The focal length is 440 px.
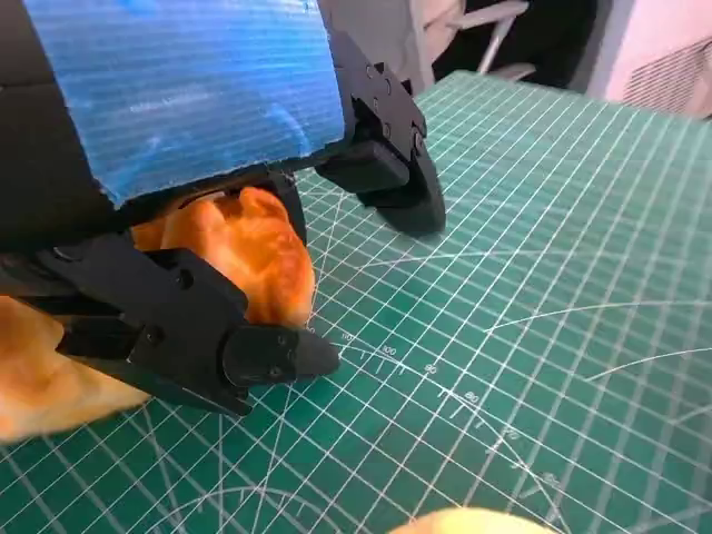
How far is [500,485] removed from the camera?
0.12 metres

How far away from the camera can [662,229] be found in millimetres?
194

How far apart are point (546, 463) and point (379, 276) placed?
9.0 centimetres

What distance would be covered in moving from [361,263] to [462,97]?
17.9 cm

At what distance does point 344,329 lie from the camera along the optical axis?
0.16m

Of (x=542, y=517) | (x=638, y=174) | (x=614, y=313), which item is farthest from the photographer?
(x=638, y=174)

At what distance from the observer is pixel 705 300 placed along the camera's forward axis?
0.536 feet

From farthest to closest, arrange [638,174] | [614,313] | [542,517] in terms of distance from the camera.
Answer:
[638,174], [614,313], [542,517]

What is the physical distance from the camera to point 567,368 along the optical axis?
14.5 cm

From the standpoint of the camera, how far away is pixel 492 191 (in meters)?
0.22

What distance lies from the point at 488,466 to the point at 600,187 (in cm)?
16.1

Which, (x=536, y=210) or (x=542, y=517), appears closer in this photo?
(x=542, y=517)

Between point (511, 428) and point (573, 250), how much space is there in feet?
0.30

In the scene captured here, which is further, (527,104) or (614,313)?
(527,104)

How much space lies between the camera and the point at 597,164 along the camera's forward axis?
23.5 cm

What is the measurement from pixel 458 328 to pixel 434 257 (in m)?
0.04

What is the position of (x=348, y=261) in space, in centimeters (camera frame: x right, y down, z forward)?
(-0.3, -0.3, 18.9)

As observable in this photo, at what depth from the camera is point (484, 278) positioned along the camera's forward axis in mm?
177

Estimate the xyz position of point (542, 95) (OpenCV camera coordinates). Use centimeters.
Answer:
(13.0, -12.1, 30.0)

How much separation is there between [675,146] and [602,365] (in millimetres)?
173

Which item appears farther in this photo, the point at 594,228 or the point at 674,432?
the point at 594,228

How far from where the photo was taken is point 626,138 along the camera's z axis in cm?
25.3

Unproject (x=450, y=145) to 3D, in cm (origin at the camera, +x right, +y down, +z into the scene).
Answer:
(5.6, -7.3, 25.5)
